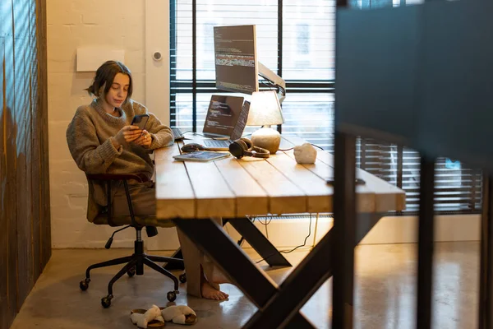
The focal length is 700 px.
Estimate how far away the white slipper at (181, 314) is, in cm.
323.0
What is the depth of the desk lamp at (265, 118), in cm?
350.6
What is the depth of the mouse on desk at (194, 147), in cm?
352.3
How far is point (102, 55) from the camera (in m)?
4.500
